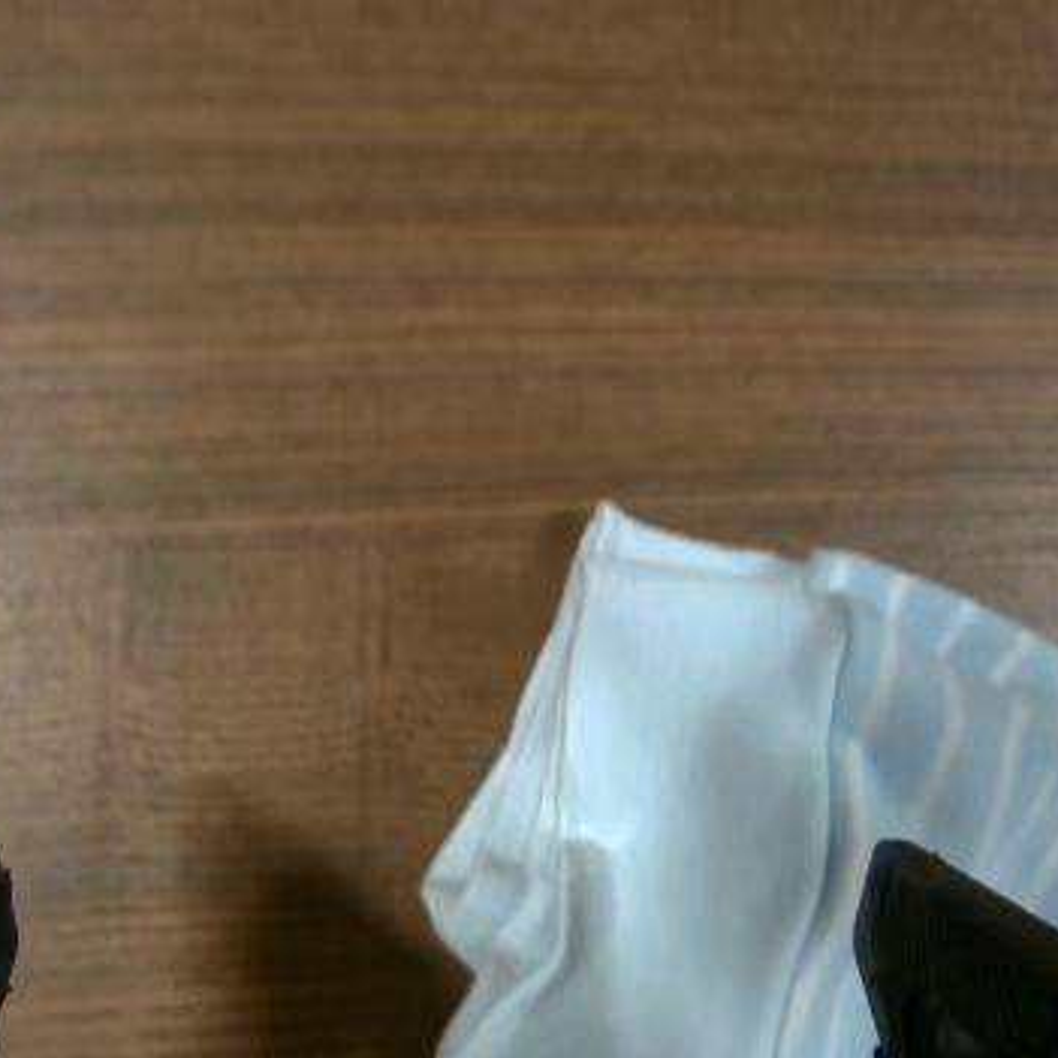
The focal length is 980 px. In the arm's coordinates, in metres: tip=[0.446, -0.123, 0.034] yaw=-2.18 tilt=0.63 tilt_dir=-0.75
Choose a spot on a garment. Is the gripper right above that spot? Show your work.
Garment: pixel (788, 709)
Where the gripper would land: (406, 835)
Offset right in the image ≈ 0.053 m
Offset up in the image ≈ 0.018 m
Image right, in the arm's axes = (cos(yaw), sin(yaw)) = (cos(-2.18), sin(-2.18)) = (-0.572, -0.820)
Image up, in the arm's axes = (-sin(yaw), cos(yaw)) = (0.820, -0.572)
Move = offset right × image right + offset up × image up = 0.053 × (-0.572, -0.820) + 0.018 × (0.820, -0.572) = (-0.016, -0.054) m
New position = tip + move = (0.446, -0.123) + (-0.016, -0.054) = (0.430, -0.177) m
Length of the move = √((-0.016)² + (-0.054)²) = 0.056 m
Lined up (within 0.02 m)? 0.056 ≥ 0.02, so no
